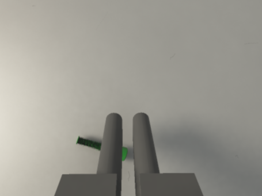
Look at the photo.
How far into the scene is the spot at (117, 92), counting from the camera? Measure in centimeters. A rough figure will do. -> 14 cm.
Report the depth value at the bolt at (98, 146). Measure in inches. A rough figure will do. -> 5 in.
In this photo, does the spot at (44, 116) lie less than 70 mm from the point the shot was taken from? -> No.
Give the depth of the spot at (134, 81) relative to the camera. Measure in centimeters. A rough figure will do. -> 15 cm.
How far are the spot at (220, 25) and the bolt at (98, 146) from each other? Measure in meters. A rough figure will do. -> 0.15 m.
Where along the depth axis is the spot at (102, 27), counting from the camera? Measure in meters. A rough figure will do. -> 0.15 m.
